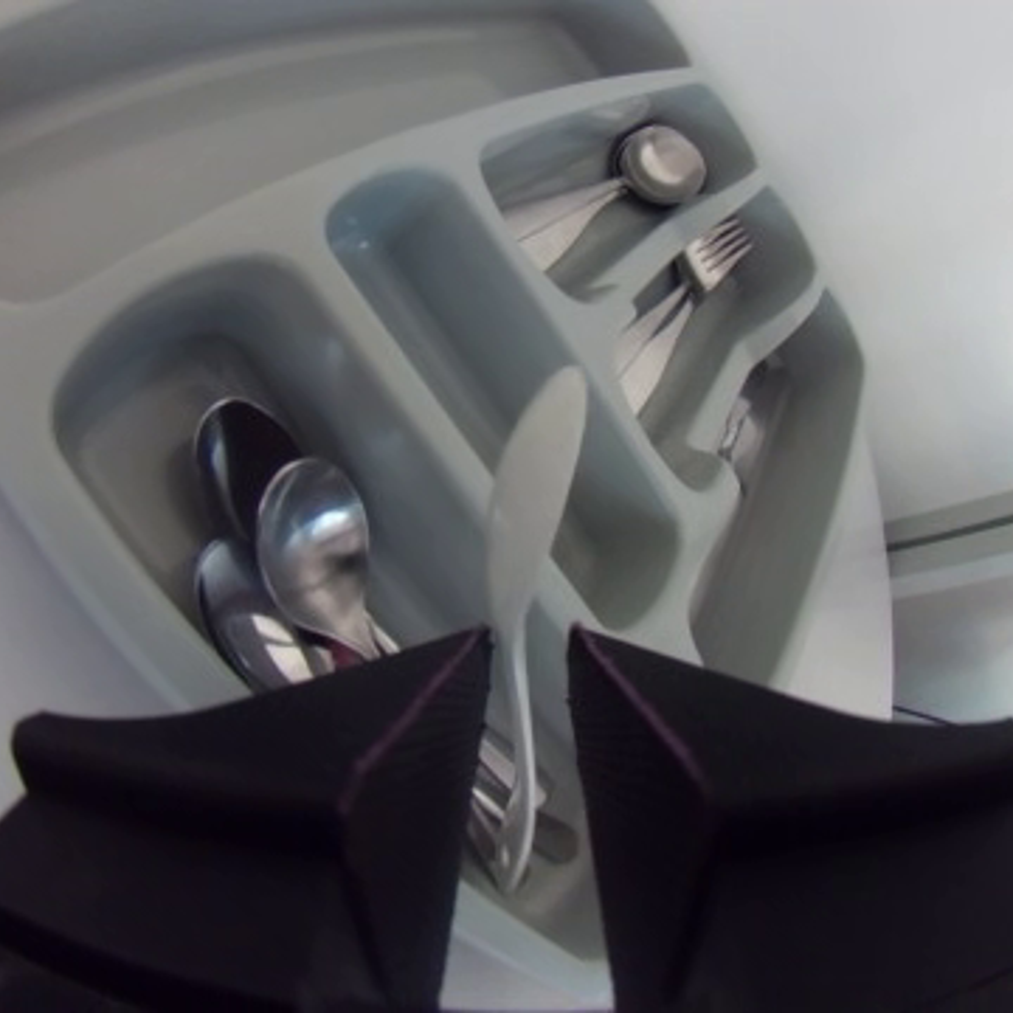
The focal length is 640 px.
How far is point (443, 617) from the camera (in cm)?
14.5
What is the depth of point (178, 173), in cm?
13.7
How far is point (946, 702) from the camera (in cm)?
86.1
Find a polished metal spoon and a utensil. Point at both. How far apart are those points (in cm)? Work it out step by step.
Polished metal spoon: at (310, 516), depth ~ 12.5 cm
Utensil: at (536, 474), depth ~ 10.6 cm
Difference across the image ~ 4.7 cm
Depth difference = 12.5 - 10.6 = 1.9 cm
Straight-line distance = sqrt(difference across the image**2 + depth difference**2) = sqrt(4.7**2 + 1.9**2) = 5.1 cm
